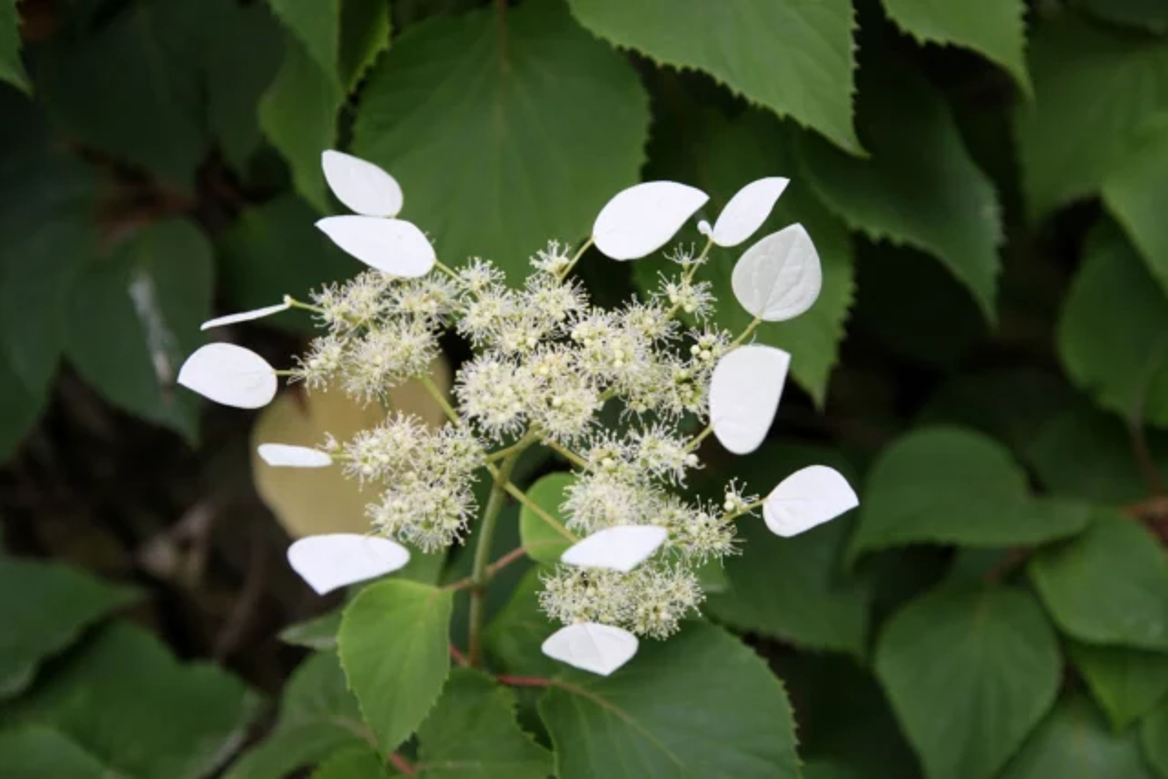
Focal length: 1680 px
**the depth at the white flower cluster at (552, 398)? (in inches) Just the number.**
17.0

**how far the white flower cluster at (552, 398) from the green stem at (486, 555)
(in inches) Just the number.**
2.9

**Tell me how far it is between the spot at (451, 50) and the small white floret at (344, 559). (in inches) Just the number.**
9.7

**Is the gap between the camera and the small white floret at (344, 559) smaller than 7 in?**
Nope.

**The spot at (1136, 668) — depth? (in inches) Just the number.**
27.0

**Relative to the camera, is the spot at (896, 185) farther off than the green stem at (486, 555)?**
Yep.

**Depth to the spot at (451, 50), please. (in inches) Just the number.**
23.4

